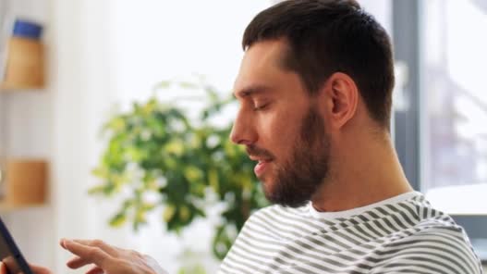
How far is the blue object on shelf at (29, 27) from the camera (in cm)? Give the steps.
Edges: (13, 26), (42, 31)
True size ≈ 12.0 cm
Size in the image = √((42 − 13)² + (31 − 26)²) = 29 px
Focal length ≈ 740 px
Distance = focal length × true size / size in the image = 740 × 12.0 / 29 = 306.2 cm
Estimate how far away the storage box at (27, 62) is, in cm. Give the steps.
Edges: (24, 37), (24, 87)
True size ≈ 20.2 cm
Size in the image = 87 − 37 = 50 px
Distance = focal length × true size / size in the image = 740 × 20.2 / 50 = 299.0 cm
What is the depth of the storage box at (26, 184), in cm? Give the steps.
Edges: (26, 158), (26, 205)
True size ≈ 19.3 cm
Size in the image = 205 − 158 = 47 px
Distance = focal length × true size / size in the image = 740 × 19.3 / 47 = 303.9 cm
